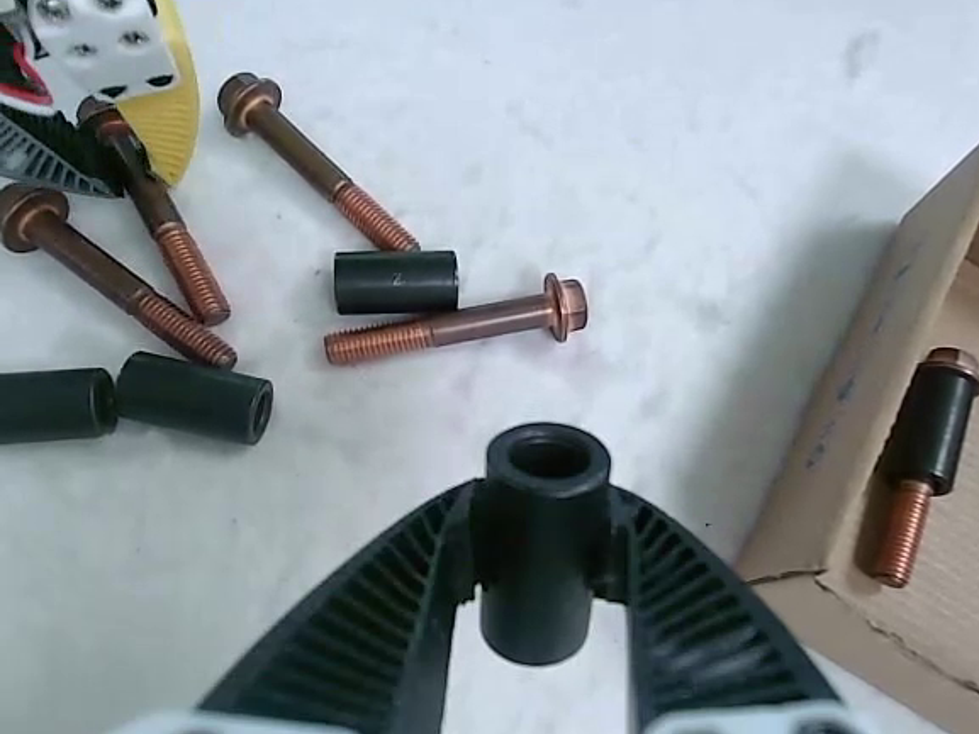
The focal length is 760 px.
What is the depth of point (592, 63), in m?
0.259
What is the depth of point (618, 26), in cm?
26.7
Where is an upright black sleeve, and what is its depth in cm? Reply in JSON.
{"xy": [543, 580], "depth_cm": 12.2}
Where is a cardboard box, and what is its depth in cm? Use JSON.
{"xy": [881, 311], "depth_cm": 22.1}
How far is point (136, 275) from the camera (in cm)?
20.2
